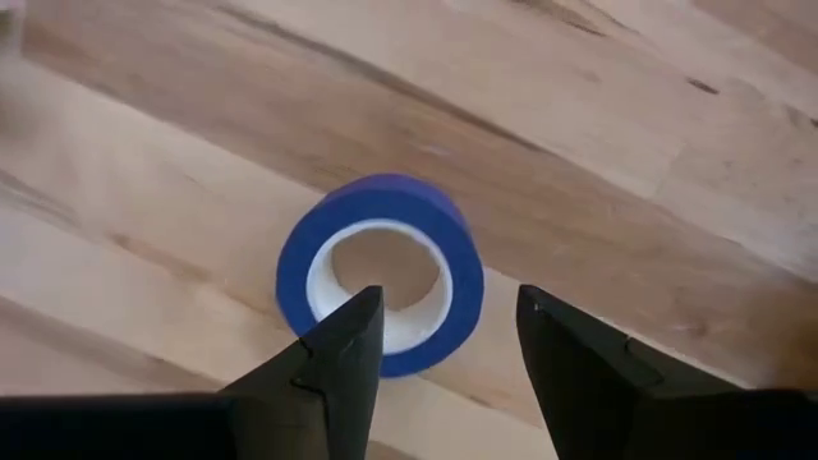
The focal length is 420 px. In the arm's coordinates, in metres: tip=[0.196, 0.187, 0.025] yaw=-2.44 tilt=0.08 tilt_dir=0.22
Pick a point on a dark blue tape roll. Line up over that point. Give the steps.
Dark blue tape roll: at (381, 274)
Spot straight below the gripper: (453, 279)
Offset right in the picture ≈ -0.025 m
Offset up in the picture ≈ -0.009 m
Picture right, in the arm's axes = (cos(yaw), sin(yaw)) = (cos(-2.44), sin(-2.44)) = (-0.764, -0.645)
Picture up, in the arm's axes = (-sin(yaw), cos(yaw)) = (0.645, -0.764)
Move = offset right × picture right + offset up × picture up = -0.025 × (-0.764, -0.645) + (-0.009) × (0.645, -0.764) = (0.013, 0.023) m
Goal = tip + move = (0.196, 0.187) + (0.013, 0.023) = (0.209, 0.210) m
Length of the move = √(0.013² + 0.023²) = 0.026 m
Lined up already (within 0.02 m)? 0.026 ≥ 0.02, so no
